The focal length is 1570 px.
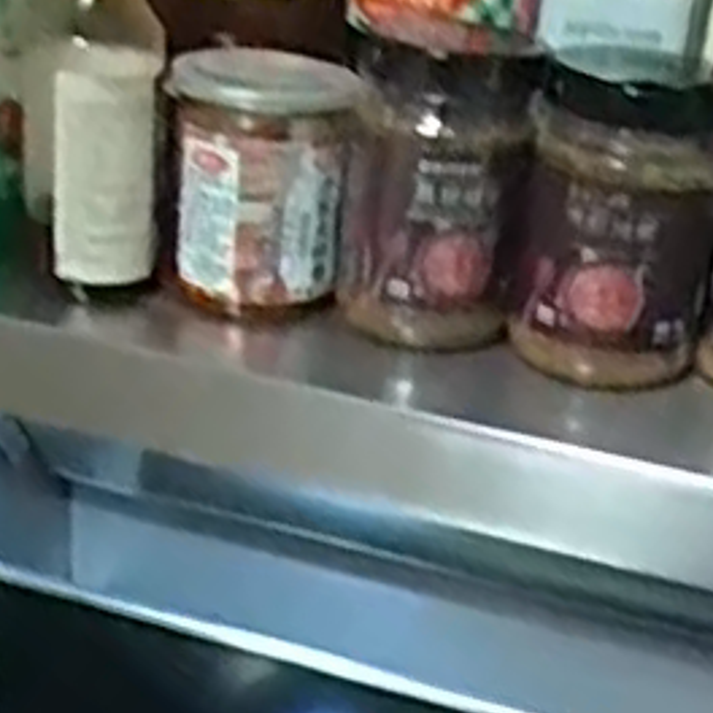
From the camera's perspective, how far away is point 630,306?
52.9 cm

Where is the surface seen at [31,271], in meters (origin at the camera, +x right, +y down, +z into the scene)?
(-0.124, -0.032, 0.609)

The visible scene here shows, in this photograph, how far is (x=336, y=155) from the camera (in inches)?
22.26

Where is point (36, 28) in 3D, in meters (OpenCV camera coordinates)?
(-0.114, -0.116, 0.578)

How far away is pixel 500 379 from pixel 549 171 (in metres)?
0.09

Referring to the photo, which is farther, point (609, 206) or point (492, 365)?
point (492, 365)

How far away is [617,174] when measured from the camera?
52.1 cm

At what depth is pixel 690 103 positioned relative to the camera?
515 millimetres

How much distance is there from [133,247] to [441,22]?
151 millimetres

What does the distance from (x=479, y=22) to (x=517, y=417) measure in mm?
153

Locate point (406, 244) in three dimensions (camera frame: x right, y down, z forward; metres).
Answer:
(0.017, -0.039, 0.552)

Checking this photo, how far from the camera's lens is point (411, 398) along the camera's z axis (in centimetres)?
58.2

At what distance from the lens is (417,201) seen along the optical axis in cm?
54.3

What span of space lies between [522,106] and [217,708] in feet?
1.46

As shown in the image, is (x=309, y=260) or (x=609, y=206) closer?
(x=609, y=206)

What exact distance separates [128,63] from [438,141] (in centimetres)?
11.6

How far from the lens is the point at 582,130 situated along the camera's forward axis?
53.2 centimetres

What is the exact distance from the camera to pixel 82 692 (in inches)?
32.53

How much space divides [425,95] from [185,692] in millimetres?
428

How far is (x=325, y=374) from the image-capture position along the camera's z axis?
23.27 inches
